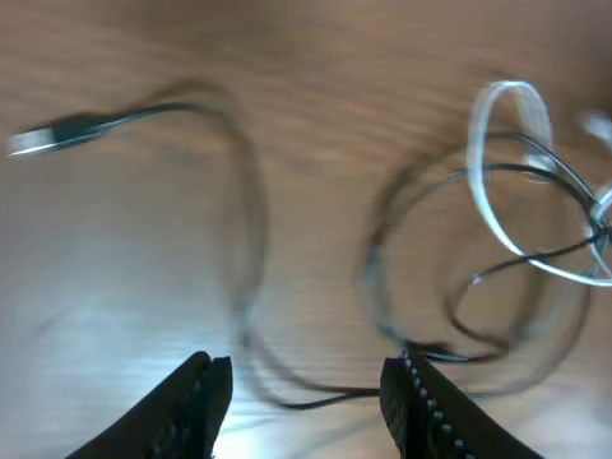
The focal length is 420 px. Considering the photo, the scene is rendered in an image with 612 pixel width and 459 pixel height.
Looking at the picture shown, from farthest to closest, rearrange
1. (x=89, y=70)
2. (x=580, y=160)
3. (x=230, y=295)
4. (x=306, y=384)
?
(x=580, y=160) → (x=306, y=384) → (x=230, y=295) → (x=89, y=70)

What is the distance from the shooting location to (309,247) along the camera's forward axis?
0.979 feet

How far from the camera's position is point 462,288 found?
1.142ft

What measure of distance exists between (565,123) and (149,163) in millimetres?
349

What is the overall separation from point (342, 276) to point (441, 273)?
8.9 cm

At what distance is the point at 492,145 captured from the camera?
341mm

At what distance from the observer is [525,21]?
0.34m

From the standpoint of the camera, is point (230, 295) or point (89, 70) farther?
point (230, 295)

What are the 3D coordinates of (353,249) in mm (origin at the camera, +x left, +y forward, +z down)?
(-36, 310, 15)

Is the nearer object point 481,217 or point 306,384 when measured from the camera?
point 306,384

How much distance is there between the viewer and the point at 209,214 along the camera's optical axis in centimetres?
27.2

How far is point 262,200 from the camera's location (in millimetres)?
283

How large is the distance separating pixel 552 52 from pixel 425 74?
0.431 feet

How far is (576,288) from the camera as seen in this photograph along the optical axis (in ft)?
1.29

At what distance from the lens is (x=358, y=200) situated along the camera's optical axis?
307 millimetres

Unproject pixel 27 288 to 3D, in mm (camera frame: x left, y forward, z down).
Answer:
(164, 242, 35)

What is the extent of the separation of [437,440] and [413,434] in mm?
14
